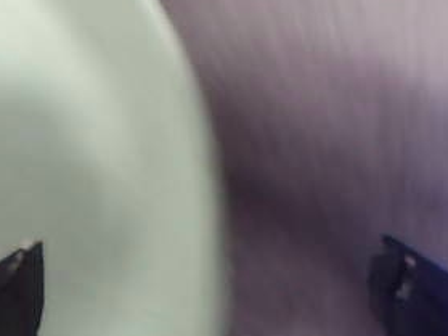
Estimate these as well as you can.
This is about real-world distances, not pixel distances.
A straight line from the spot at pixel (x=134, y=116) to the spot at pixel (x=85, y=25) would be 2.5 centimeters long.
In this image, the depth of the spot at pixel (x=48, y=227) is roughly 18.5 centimeters.
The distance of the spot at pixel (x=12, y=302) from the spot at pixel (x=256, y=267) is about 8.3 centimeters.
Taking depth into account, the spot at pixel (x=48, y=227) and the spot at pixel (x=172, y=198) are 3.4 centimeters apart.
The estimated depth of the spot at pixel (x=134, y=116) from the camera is 17.5 centimeters.
